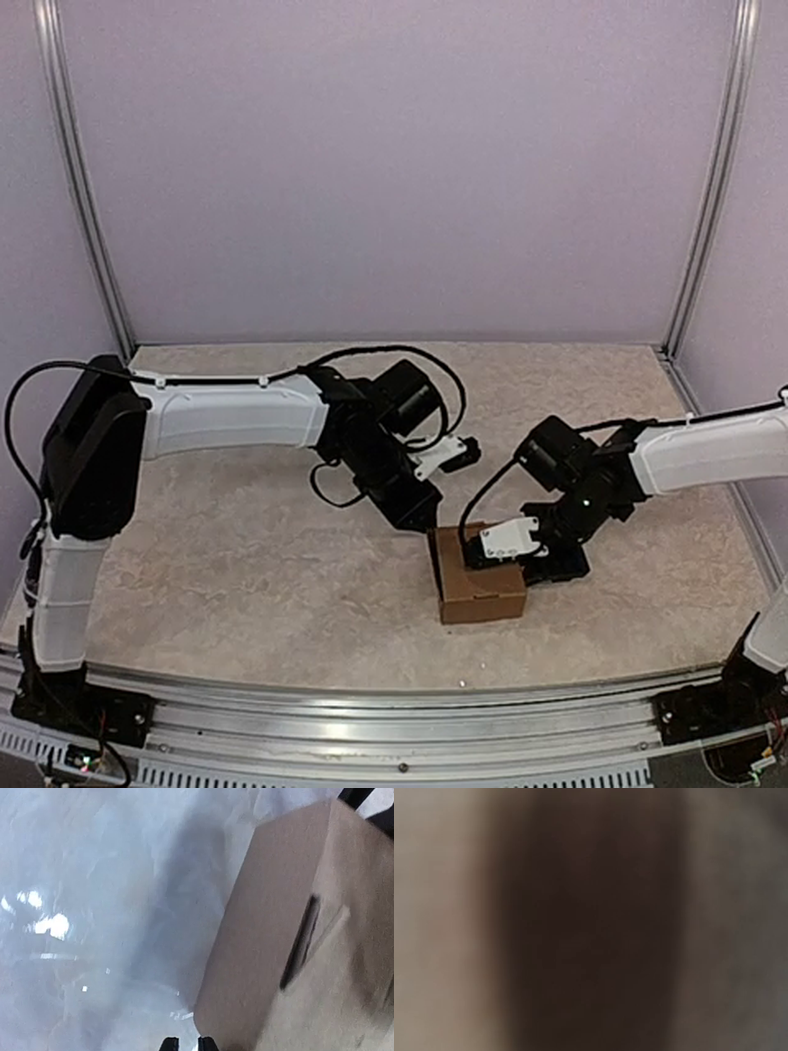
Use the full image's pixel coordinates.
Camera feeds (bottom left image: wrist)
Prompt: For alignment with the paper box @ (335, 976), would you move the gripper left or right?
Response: right

